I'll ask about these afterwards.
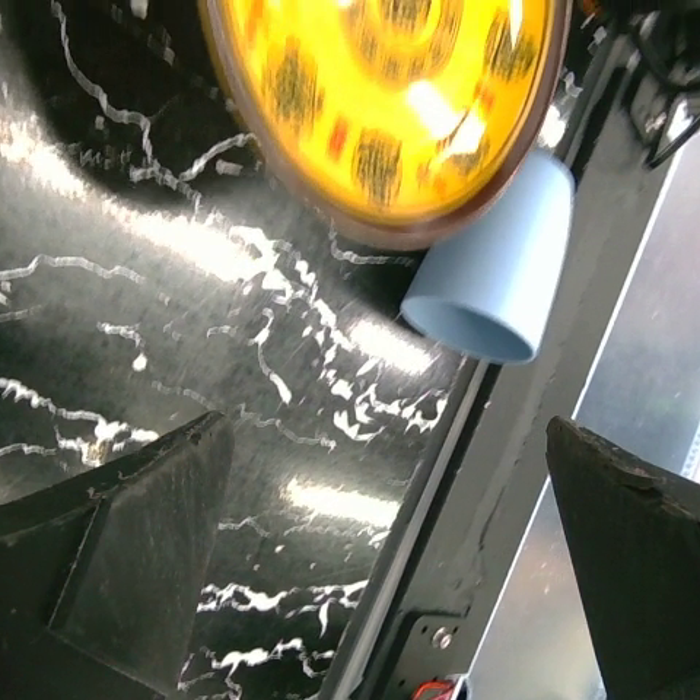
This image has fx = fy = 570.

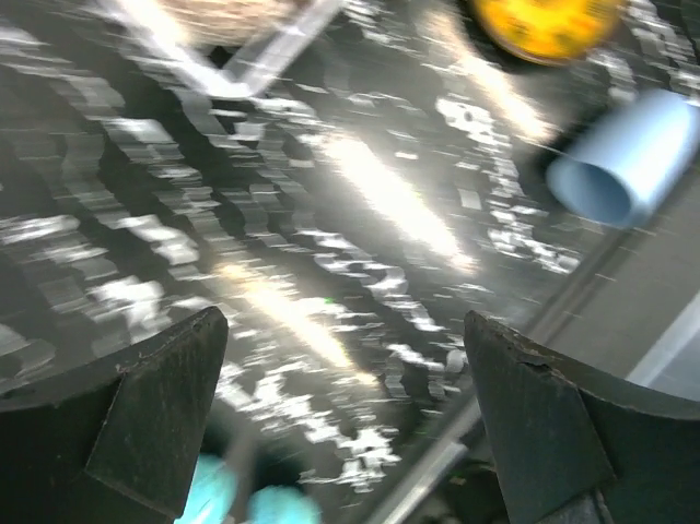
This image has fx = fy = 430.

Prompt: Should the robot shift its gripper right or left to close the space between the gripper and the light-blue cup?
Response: right

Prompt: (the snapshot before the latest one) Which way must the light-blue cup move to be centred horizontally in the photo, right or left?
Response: left

